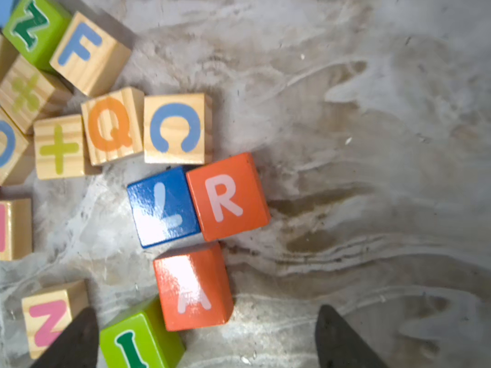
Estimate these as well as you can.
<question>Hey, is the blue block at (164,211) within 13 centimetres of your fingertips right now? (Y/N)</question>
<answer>Y</answer>
